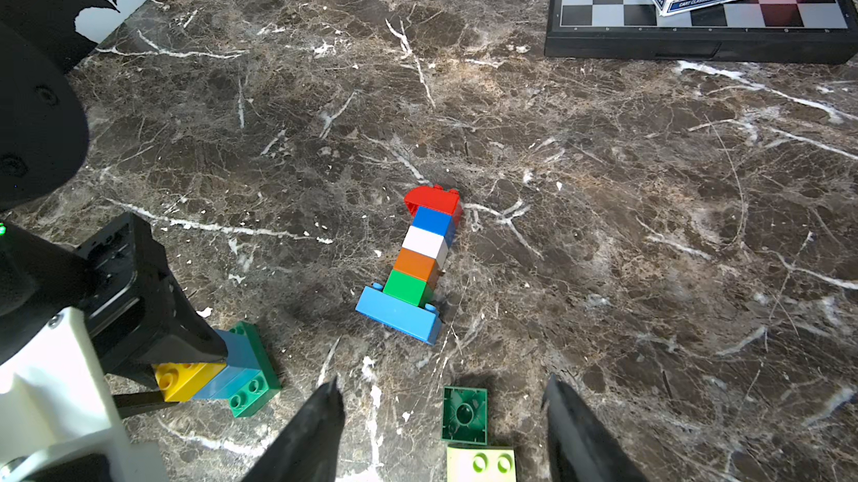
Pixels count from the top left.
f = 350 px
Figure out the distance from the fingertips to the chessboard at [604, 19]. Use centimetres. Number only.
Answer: 41
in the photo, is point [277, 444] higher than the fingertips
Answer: no
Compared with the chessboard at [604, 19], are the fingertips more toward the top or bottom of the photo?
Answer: bottom
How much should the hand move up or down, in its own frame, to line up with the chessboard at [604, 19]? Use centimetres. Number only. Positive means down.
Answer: -8
